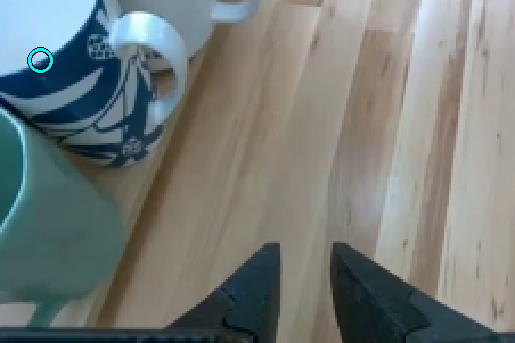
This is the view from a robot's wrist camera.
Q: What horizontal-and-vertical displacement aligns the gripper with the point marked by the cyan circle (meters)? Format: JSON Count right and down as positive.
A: {"right_m": -0.109, "down_m": -0.058}
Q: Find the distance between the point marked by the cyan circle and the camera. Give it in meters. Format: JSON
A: {"answer_m": 0.149}
